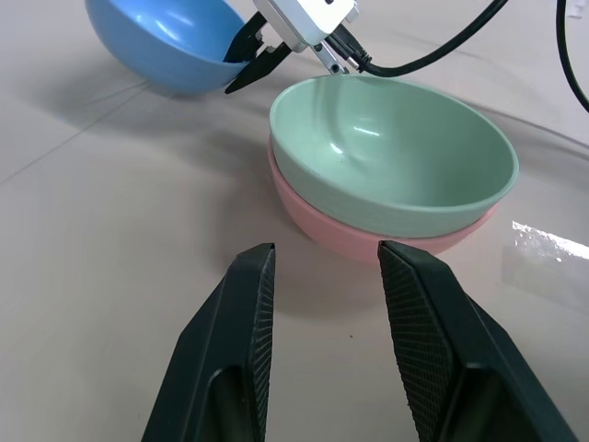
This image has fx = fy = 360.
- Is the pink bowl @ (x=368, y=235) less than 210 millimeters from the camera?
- yes
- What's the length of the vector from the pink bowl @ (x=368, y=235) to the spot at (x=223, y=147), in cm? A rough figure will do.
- about 15 centimeters
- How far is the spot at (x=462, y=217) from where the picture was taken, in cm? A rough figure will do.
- about 17 centimeters
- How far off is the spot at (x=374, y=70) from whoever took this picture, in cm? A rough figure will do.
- about 24 centimeters
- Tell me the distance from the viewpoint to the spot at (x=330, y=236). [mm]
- about 181 millimeters
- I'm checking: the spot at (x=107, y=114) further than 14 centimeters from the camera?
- yes
